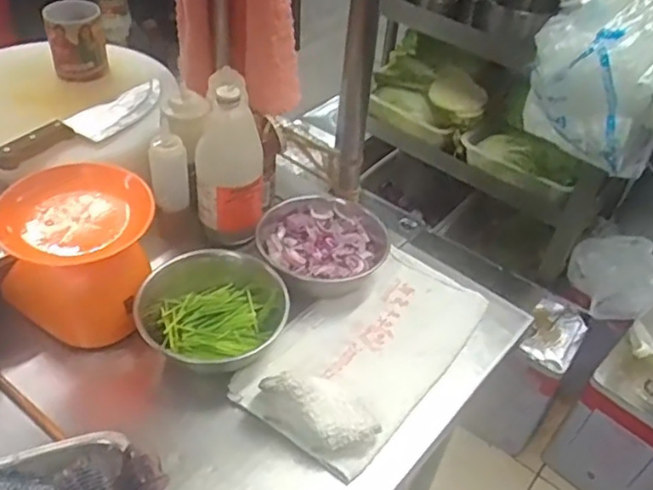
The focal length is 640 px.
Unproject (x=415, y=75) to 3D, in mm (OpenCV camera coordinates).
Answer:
(205, -391, 1483)

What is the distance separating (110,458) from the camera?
59.8 centimetres

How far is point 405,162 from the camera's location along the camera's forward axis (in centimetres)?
171.9

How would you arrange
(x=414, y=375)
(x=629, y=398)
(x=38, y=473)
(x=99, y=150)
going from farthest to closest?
(x=629, y=398) > (x=99, y=150) > (x=414, y=375) > (x=38, y=473)

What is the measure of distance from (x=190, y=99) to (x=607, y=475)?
1277mm

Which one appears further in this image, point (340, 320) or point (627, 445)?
point (627, 445)

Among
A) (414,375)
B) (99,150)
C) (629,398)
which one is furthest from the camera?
(629,398)

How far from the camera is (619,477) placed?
1.475 m

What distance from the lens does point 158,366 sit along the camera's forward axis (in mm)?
758

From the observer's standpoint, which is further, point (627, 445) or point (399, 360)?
point (627, 445)

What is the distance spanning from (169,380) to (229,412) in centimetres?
9.0

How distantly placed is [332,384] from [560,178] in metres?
0.883

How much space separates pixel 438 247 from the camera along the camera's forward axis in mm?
1591

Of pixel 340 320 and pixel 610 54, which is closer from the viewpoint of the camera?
pixel 340 320

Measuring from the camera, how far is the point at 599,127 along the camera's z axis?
1010 millimetres

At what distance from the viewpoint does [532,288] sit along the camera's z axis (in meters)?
1.505

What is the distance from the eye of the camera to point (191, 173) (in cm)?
83.3

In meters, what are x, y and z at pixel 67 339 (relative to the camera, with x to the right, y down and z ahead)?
(-0.299, 0.109, 0.739)

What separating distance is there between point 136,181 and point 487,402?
41.69 inches

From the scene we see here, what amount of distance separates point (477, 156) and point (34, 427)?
1074 mm

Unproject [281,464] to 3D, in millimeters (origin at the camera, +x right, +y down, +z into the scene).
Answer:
(-46, 225, 658)

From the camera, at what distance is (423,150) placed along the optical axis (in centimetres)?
164.3

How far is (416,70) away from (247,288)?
89.1 cm
